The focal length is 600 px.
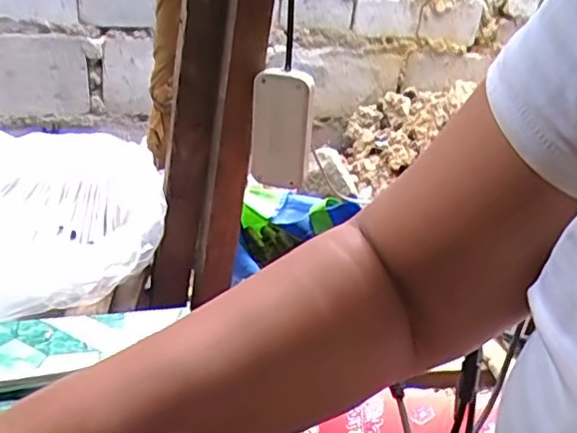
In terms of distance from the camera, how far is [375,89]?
171.5 cm

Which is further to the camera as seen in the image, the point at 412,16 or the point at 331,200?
the point at 412,16

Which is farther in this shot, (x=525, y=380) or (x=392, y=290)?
(x=392, y=290)

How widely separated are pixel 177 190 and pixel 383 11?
1.114m

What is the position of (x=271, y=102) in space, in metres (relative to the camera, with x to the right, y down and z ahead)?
(-0.017, -0.114, 0.596)

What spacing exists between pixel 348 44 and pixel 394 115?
23.7cm

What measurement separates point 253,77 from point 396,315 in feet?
1.203

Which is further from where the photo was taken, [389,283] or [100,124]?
[100,124]

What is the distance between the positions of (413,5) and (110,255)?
4.315 ft

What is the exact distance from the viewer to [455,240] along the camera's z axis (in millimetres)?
293

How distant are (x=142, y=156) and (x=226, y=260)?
0.235 meters

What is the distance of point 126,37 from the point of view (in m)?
1.615

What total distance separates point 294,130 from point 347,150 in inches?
42.44

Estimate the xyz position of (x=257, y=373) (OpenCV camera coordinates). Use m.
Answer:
(-0.014, 0.070, 0.266)

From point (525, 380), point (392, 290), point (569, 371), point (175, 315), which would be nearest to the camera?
point (569, 371)

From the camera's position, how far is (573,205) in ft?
0.871

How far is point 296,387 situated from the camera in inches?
11.16

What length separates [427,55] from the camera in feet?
5.556

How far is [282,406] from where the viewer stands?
0.284m

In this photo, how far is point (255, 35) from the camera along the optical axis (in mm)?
575

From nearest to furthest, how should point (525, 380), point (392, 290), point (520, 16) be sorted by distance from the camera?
point (525, 380) → point (392, 290) → point (520, 16)

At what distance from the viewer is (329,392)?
0.302 m

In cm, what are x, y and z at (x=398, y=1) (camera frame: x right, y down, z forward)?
(29.7, -57.9, 160.7)
